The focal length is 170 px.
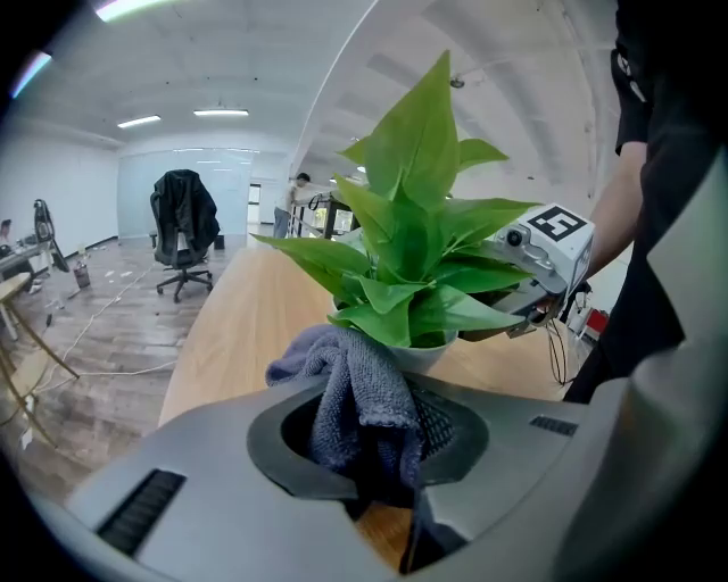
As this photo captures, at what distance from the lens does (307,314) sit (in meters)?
0.285

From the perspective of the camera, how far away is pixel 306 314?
0.284 m

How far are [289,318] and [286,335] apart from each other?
0.042 m

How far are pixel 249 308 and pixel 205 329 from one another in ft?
0.263

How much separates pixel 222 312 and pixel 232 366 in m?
0.120

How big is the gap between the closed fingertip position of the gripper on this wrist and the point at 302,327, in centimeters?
17.1

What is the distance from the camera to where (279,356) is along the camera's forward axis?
19.1 cm

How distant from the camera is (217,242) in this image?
2586 millimetres

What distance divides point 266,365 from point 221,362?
0.180ft

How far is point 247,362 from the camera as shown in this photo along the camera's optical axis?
16.9 cm

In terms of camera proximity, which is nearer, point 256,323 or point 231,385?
point 231,385

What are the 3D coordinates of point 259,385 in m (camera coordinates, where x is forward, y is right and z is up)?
(0.149, -0.106, -0.098)

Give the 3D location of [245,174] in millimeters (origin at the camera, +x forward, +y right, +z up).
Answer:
(3456, -3056, 3049)

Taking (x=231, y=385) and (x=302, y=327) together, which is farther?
(x=302, y=327)

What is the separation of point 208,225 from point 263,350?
1.663 meters

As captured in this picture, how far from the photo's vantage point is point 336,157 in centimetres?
536.4

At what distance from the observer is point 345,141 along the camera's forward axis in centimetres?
430.4

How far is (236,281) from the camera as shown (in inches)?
13.00

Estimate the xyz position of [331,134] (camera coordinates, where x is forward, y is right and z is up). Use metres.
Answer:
(3.958, -0.903, 4.583)

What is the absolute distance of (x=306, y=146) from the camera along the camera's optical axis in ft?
8.612

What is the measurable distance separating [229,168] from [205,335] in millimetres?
5362

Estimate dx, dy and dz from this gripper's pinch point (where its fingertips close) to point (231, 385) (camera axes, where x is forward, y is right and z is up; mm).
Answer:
(27, -141, -43)
